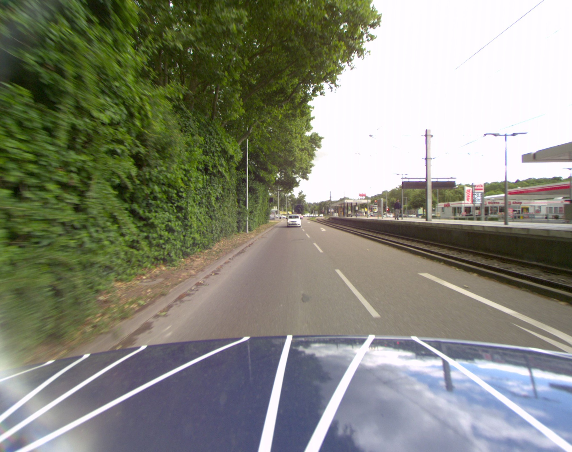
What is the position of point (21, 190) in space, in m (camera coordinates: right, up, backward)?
(-2.50, 0.34, -2.33)

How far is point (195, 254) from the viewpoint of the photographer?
7658 millimetres

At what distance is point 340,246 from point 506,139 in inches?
350

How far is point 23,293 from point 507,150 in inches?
608

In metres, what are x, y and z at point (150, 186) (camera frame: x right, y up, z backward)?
(-2.65, 0.78, -4.74)

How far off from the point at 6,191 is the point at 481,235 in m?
12.7

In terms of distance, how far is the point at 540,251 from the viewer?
310 inches

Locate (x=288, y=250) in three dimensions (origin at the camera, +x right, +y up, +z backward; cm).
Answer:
(11, -108, -1125)

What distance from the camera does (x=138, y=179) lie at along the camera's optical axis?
4.24m

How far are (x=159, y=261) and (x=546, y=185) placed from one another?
2115 inches

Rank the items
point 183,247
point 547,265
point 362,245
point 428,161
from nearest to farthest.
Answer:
point 183,247 → point 547,265 → point 362,245 → point 428,161

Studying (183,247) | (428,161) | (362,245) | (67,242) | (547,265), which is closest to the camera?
(67,242)

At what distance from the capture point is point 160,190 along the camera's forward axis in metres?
6.50

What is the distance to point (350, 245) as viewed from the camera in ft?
40.1

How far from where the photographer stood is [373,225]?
81.7ft

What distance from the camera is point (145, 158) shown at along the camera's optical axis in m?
4.43

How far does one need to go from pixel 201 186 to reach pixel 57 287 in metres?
6.38

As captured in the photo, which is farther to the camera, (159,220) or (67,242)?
(159,220)

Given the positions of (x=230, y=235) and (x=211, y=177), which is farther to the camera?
(x=230, y=235)

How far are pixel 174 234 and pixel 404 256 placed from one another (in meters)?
7.68

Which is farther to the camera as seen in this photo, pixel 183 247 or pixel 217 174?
pixel 217 174

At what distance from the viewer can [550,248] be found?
24.9 ft

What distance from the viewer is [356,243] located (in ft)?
42.7
